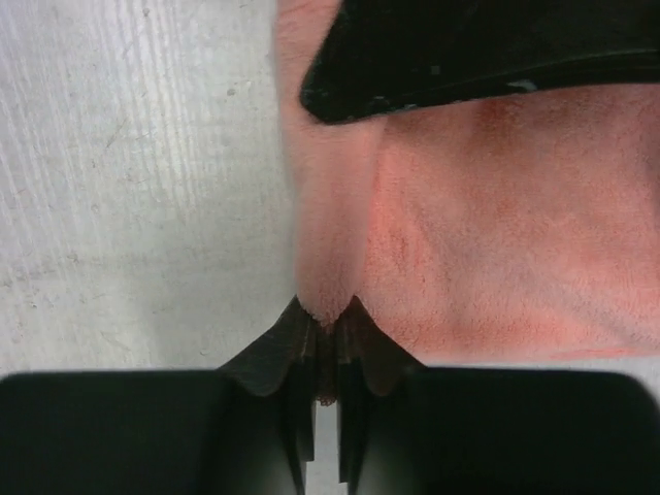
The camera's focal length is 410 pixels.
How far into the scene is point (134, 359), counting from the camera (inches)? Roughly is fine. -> roughly 6 inches
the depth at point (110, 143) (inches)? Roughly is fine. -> roughly 6 inches
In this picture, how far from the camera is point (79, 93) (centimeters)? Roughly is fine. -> roughly 14 centimeters
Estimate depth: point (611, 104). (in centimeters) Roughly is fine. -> roughly 14 centimeters
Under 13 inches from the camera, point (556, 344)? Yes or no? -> yes
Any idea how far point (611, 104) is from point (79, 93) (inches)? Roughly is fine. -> roughly 7 inches
